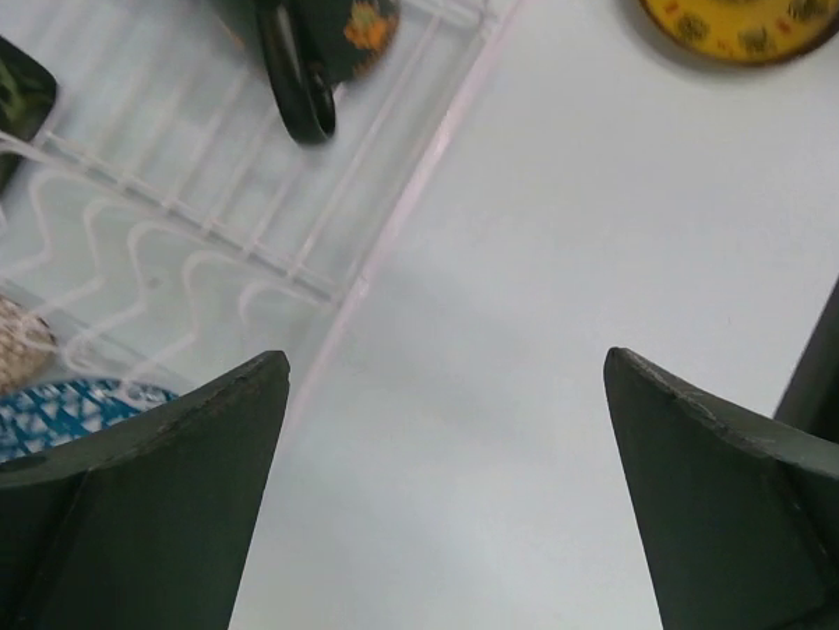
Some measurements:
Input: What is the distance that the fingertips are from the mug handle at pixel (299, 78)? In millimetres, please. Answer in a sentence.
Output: The Euclidean distance from the gripper fingertips to the mug handle at pixel (299, 78) is 175 millimetres.
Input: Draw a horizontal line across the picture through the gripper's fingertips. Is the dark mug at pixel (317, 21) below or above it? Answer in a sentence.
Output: The dark mug at pixel (317, 21) appears above the gripper's fingertips in the picture.
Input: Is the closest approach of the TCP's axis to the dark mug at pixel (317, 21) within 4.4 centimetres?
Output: No
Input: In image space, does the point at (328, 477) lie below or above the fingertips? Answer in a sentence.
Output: In the frame, the point at (328, 477) is below the fingertips.
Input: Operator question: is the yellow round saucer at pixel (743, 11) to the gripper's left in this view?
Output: No
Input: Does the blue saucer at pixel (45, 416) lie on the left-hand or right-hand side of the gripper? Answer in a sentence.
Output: The side of the gripper that the blue saucer at pixel (45, 416) is on is the left.
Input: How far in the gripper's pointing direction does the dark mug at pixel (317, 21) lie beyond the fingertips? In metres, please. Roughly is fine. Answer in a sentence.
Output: The remaining forward travel before the fingers are even with the dark mug at pixel (317, 21) is 0.20 metres.
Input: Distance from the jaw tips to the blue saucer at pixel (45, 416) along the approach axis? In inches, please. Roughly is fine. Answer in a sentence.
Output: To be level with the blue saucer at pixel (45, 416), the gripper must still advance 2 inches.
